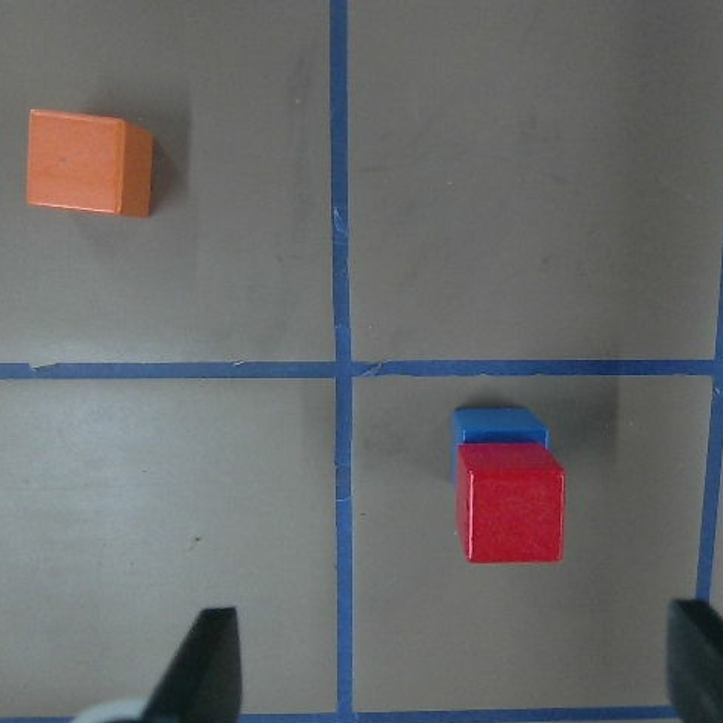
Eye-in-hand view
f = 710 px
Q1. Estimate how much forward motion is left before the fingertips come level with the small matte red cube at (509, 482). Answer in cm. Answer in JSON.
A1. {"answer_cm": 19.0}

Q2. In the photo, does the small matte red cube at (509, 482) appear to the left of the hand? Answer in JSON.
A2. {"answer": false}

